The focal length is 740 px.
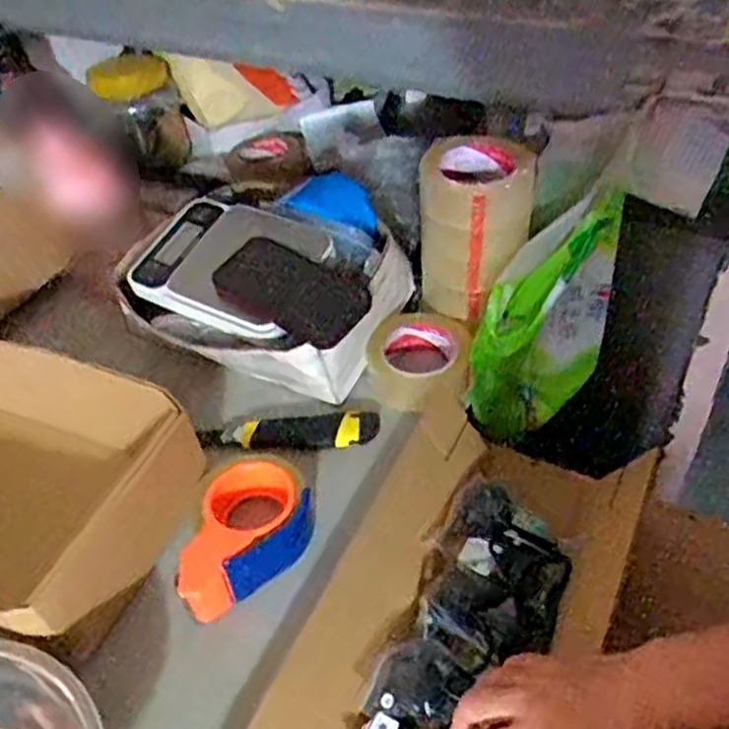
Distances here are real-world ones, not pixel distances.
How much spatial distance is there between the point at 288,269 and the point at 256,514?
0.912 feet

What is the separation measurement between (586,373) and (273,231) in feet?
1.426

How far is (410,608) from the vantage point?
2.109ft

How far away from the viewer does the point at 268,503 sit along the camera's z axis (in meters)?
0.679

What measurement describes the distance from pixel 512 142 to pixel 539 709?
0.557 metres

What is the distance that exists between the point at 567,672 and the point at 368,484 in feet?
0.899

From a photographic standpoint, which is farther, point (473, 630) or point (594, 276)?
point (594, 276)

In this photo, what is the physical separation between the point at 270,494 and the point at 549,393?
1.356ft

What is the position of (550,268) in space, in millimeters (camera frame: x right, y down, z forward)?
(190, -98, 763)

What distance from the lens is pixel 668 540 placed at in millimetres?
717

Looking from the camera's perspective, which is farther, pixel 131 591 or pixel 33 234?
pixel 33 234

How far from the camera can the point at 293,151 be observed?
122.4 cm

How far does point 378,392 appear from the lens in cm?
78.8

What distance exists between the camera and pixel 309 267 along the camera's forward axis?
809 mm

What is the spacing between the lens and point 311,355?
753 mm

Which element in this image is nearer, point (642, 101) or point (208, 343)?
point (642, 101)

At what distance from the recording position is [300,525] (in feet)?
2.194

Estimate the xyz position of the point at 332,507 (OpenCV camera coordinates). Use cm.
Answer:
(-3.1, 13.7, 71.3)

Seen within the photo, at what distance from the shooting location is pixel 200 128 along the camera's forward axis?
1.259m

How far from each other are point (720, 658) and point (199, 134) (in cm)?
110.6

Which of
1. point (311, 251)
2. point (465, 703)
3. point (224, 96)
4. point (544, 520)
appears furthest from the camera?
point (224, 96)

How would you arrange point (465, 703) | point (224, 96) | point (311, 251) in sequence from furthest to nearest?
point (224, 96)
point (311, 251)
point (465, 703)

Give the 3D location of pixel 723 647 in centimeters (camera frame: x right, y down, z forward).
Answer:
(22.8, 18.0, 47.3)
